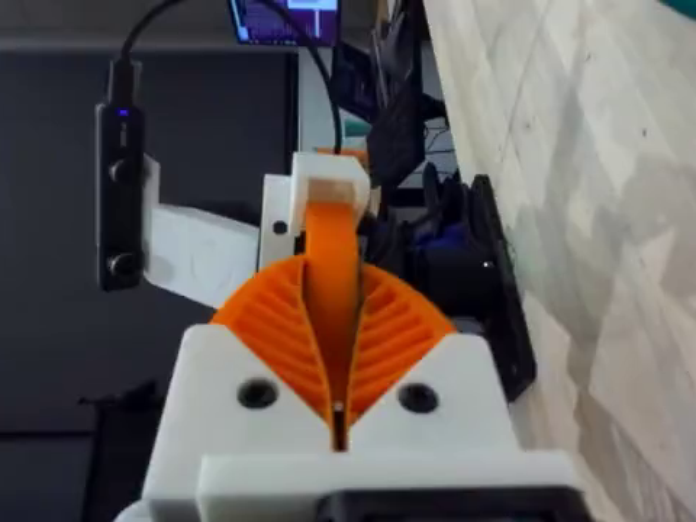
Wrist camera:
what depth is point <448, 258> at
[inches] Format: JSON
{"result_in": 18.6}
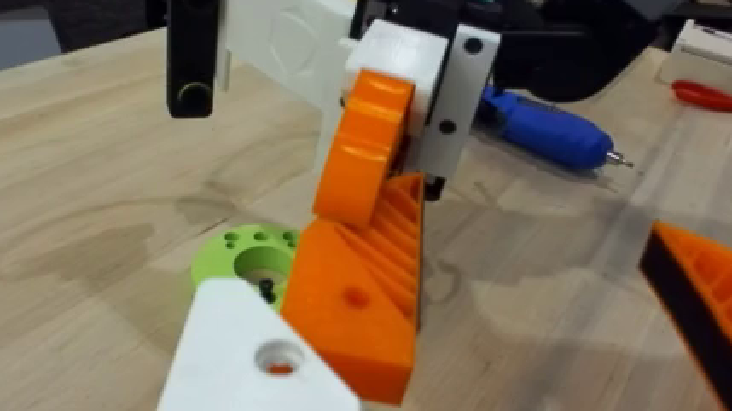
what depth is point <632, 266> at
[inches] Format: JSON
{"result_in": 18.3}
